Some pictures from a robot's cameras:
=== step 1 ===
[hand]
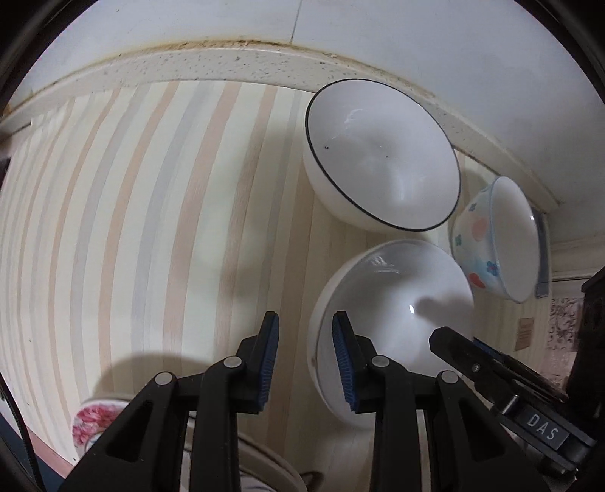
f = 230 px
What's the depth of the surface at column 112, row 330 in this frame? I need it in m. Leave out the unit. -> 0.133
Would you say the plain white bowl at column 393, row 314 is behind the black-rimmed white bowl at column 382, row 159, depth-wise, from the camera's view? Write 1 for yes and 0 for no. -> 0
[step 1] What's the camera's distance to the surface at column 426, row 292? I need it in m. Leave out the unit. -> 0.147
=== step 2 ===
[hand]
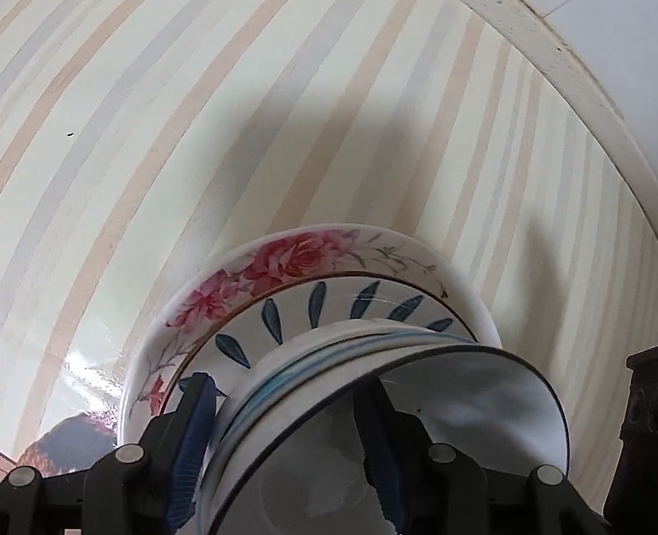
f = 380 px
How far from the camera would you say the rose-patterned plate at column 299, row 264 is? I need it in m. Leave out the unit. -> 0.167
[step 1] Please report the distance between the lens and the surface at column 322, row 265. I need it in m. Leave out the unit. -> 0.172
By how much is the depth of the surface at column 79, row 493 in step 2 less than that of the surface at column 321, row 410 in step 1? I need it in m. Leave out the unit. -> 0.102
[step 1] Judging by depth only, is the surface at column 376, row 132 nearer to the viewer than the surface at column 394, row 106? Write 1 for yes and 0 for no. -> 0
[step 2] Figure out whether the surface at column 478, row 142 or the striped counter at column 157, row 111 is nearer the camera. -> striped counter at column 157, row 111
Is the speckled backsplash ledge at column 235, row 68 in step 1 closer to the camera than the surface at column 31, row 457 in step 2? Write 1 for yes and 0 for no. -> 0
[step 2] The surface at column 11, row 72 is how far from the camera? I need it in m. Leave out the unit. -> 0.149
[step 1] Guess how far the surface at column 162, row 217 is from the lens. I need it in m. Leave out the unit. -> 0.153
